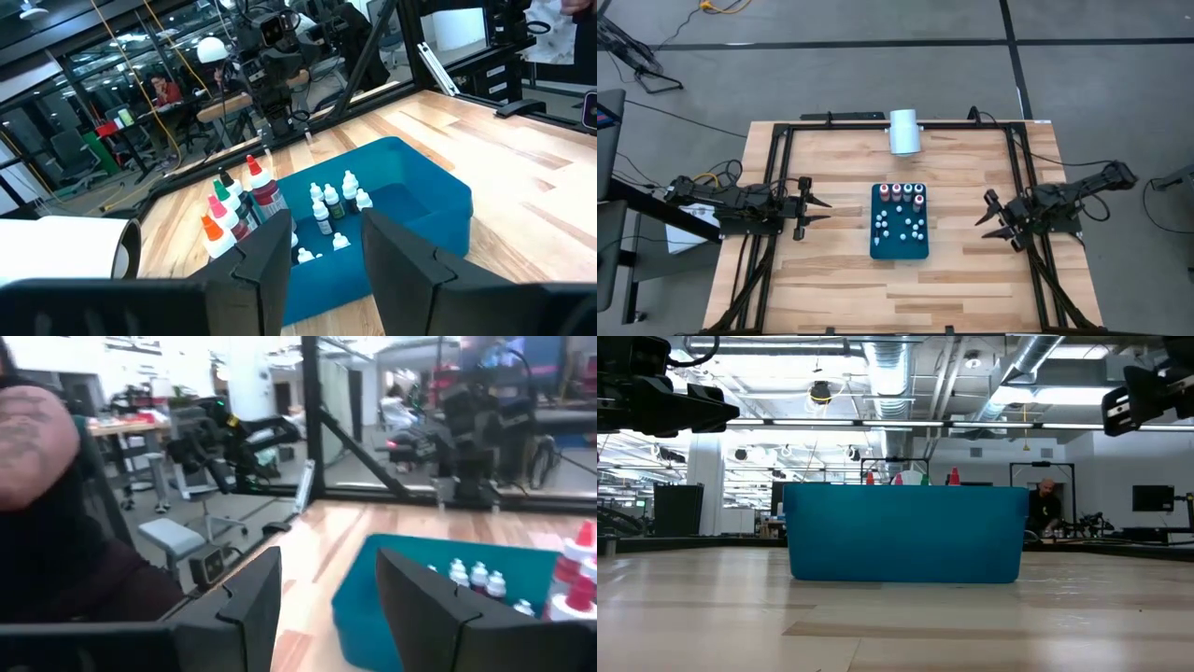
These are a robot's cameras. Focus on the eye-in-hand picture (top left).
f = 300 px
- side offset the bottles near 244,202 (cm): 8.0 left
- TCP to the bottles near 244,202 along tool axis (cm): 24.2
